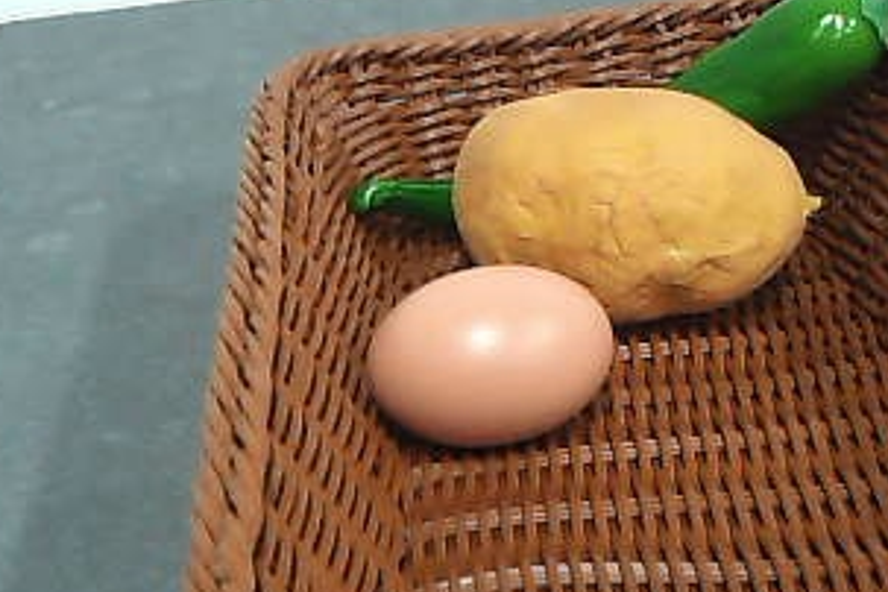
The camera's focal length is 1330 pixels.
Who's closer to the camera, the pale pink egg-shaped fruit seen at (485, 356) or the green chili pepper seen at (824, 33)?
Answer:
the pale pink egg-shaped fruit
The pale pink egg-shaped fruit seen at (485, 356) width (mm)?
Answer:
58 mm
